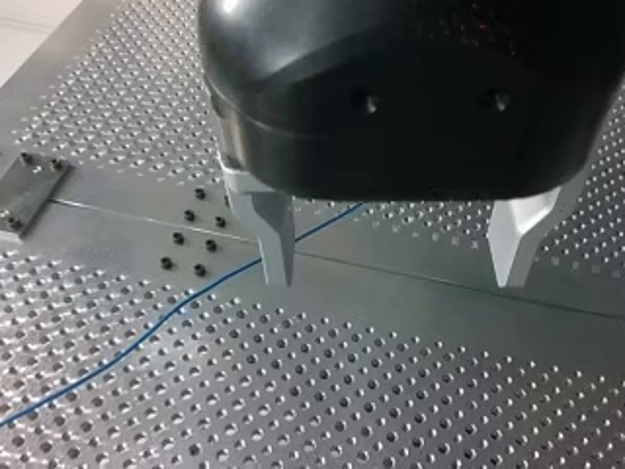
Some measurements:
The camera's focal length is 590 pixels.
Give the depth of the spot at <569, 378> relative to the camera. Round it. It's 0.49 m away.
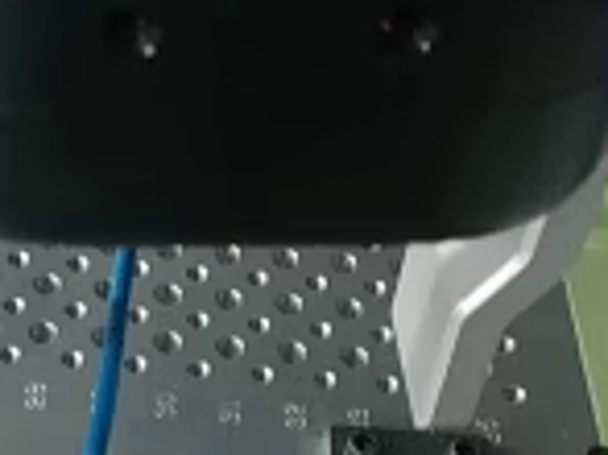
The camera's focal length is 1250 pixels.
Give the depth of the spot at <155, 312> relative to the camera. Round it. It's 0.40 m away.
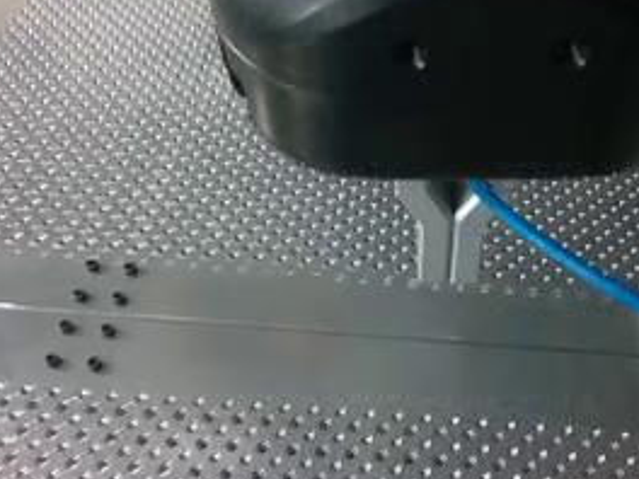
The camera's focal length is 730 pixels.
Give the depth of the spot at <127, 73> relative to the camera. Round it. It's 0.79 m away.
